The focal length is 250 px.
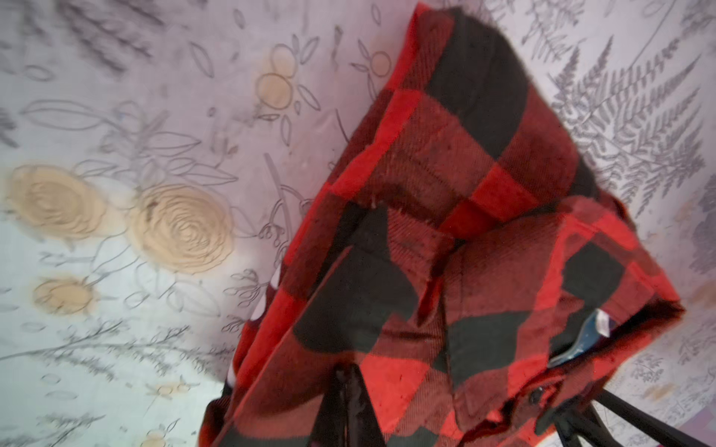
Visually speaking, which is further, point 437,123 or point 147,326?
point 147,326

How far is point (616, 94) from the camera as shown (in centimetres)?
13.0

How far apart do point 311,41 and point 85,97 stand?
0.247ft

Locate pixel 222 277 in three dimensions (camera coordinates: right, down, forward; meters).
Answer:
(-0.059, 0.020, 0.118)

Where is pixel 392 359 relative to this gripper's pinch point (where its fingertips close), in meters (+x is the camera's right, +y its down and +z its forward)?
(0.018, -0.003, 0.007)

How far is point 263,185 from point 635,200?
0.239 m

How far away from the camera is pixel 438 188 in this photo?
0.090 m

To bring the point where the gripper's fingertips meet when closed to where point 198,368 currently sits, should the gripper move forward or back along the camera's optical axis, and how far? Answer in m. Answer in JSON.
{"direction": "forward", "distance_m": 0.042}

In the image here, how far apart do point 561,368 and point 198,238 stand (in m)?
0.191

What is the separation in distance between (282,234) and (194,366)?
0.087m

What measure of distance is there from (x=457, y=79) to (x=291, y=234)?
0.282 feet

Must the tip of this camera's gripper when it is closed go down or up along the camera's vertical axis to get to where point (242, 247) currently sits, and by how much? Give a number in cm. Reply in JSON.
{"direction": "up", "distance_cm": 4.4}

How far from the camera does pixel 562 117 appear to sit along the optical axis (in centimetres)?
12.7

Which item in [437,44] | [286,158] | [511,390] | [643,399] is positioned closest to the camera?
[437,44]

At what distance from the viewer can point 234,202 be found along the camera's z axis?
10.5cm

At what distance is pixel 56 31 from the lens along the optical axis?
0.073 m

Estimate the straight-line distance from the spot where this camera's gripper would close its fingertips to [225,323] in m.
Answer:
0.072

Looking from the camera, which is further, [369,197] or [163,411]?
[163,411]

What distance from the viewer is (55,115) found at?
0.080m

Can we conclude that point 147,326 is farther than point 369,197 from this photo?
Yes

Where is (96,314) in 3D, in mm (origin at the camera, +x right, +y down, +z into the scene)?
(-111, 33, 110)

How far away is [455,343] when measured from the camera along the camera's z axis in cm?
10.6

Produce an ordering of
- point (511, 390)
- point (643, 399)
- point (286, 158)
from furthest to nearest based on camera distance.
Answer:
point (643, 399)
point (511, 390)
point (286, 158)

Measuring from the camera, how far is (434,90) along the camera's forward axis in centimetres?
7.9

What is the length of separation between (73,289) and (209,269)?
5.2 cm

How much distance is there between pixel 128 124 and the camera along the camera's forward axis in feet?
0.282

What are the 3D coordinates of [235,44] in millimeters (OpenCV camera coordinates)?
(-38, -59, 84)
